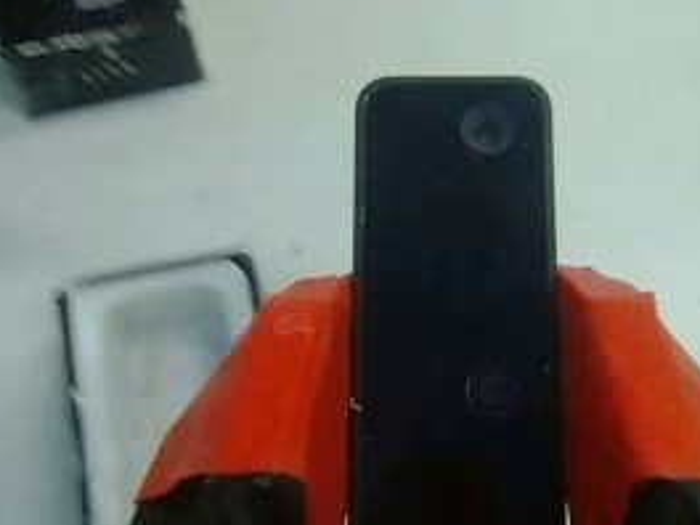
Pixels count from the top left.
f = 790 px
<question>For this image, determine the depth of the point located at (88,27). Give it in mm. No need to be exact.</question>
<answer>245 mm.</answer>
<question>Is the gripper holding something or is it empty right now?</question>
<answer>Holding something</answer>
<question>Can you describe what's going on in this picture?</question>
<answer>Two orange-red gripper fingers are on either side of a dark, rounded rectangular object with two faint circles on its face. Behind it is a pale surface, with a whitish tray-like object with a dark edge at the lower left and a blurry black box-like object in the upper left corner.</answer>
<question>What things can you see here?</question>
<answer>Orange-red gripper fingers, a dark rounded slab, a pale tray-like object with a dark edge, a black box-like object</answer>
